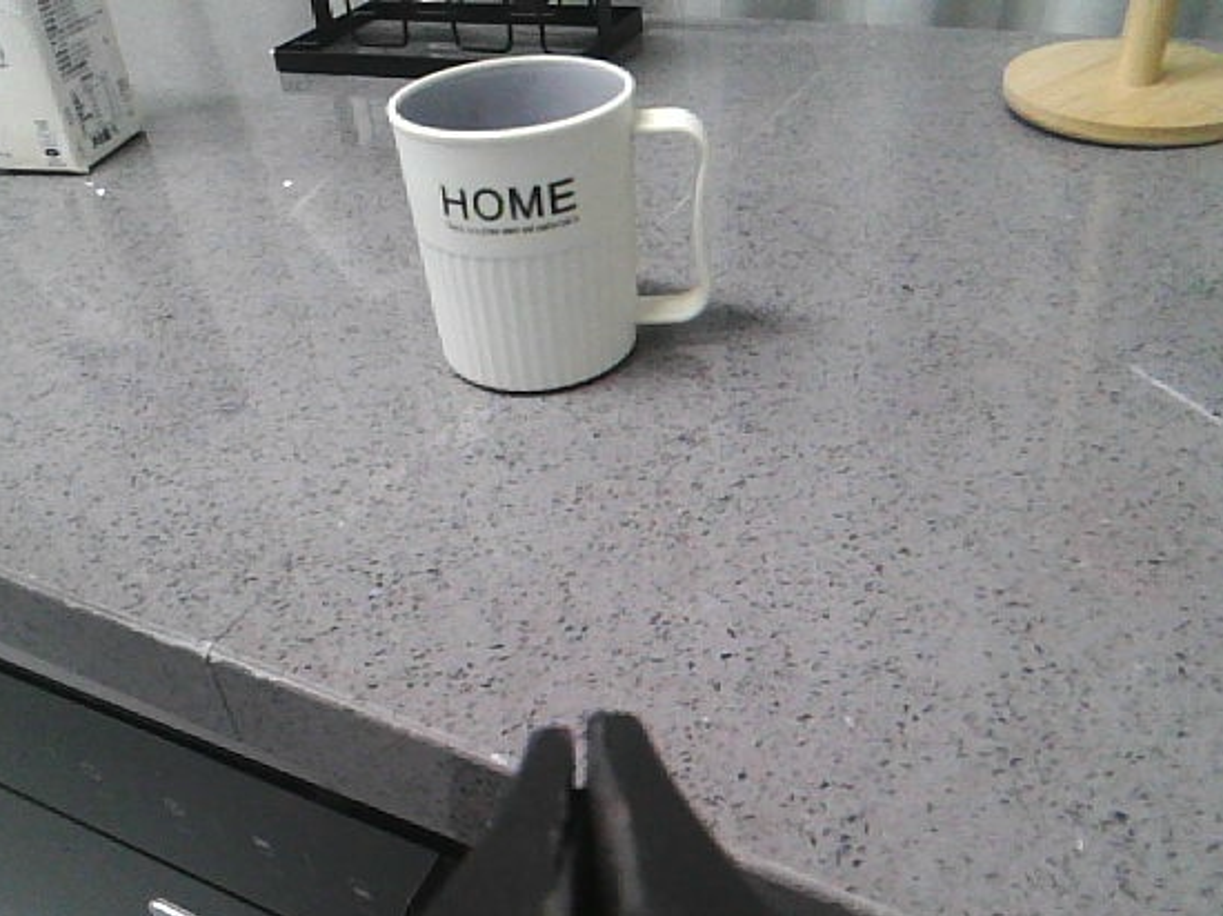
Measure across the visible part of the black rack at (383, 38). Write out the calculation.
Physical size ≈ 25.0 cm
Opposite edges: (294, 38), (634, 38)
Size in pixels = 634 - 294 = 340 px
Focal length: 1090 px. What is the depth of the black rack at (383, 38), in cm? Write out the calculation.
Depth = focal length * physical size / size in pixels = 1090 * 25.0 / 340 = 80.1 cm
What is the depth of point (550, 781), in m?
0.099
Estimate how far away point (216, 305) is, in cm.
47.8
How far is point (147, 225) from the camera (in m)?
0.563
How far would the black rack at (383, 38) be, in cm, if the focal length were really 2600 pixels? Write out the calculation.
Depth = focal length * physical size / size in pixels = 2600 * 25.0 / 340 = 191.2 cm
